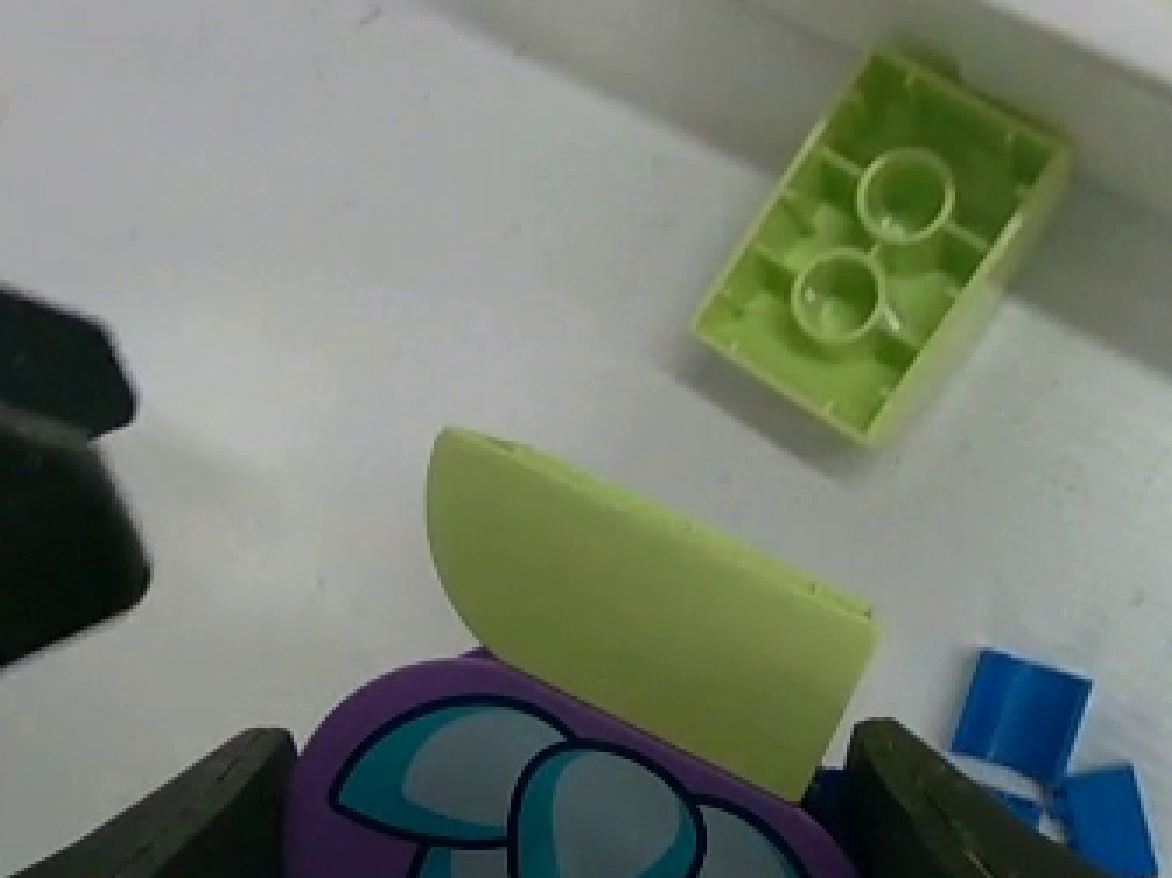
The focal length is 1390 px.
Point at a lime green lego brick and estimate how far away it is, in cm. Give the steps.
Pixel: (865, 285)
Edges: (789, 398), (983, 99)
Size in pixels = √((983 − 789)² + (398 − 99)²) = 356 px
Real size ≈ 4.7 cm
Depth = focal length × real size ÷ size in pixels = 1390 × 4.7 ÷ 356 = 18.4 cm
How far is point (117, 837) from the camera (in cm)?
11.1
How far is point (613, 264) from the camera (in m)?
0.223
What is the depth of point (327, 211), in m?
0.240
